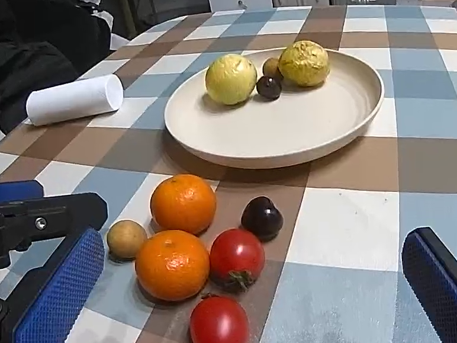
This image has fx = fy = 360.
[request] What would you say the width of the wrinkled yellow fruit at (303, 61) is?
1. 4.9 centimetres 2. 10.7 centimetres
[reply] 1
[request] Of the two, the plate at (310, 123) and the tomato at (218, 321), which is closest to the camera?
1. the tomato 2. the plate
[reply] 1
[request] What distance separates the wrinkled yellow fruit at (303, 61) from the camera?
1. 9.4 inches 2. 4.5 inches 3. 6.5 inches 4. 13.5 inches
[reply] 4
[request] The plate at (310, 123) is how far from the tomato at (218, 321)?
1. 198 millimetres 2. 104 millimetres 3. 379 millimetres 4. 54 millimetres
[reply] 1
